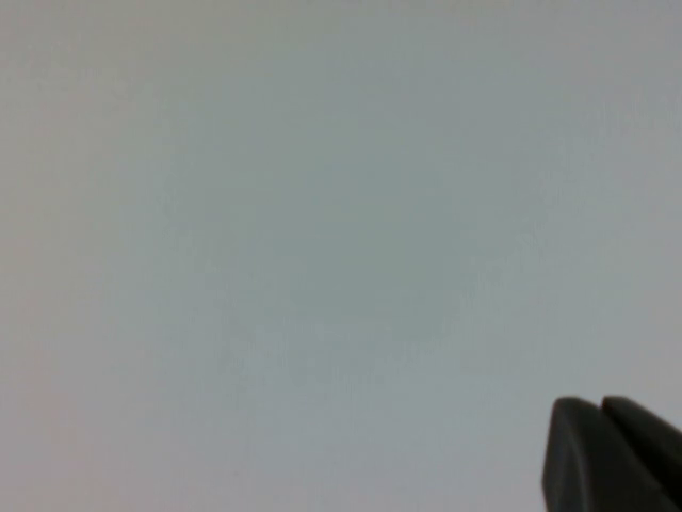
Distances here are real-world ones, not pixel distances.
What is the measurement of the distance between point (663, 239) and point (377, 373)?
0.179 metres

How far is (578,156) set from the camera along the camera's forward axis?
36.8cm

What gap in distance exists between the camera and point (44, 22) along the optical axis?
0.387 m

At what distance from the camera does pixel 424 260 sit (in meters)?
0.374

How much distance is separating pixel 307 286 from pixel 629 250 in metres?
0.184

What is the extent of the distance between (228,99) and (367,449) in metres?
0.220

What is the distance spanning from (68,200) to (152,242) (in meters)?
0.057

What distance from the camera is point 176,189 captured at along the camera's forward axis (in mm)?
383

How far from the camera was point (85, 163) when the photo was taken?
387 millimetres

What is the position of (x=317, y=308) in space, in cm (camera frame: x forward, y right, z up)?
(37.9, -1.3, -2.3)

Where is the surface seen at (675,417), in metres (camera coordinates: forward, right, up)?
(0.366, 0.188, -0.083)

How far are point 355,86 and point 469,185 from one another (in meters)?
0.086

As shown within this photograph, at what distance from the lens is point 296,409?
1.259 ft

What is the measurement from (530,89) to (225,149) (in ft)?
0.583

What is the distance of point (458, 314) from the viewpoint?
37.4 centimetres

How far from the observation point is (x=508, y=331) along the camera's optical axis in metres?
0.373

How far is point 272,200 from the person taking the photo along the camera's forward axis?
0.378 metres

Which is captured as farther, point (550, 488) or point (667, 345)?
point (667, 345)

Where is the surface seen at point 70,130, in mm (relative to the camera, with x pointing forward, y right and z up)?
(386, -159, 83)
